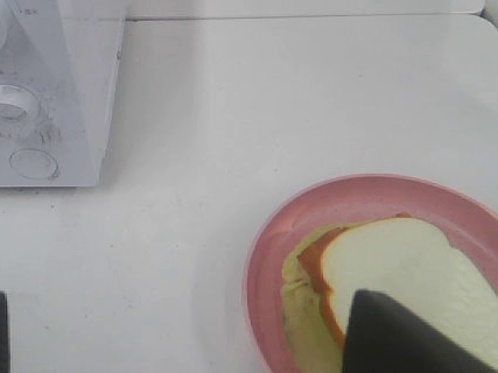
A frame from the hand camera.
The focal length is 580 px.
Q1. which direction should the gripper slide sideways so it gets farther from the round pink plate seen at (295, 227)?
A1. left

Q2. In which horizontal direction in the image must the sandwich seen at (388, 275) be moved to line up with the gripper?
A2. left

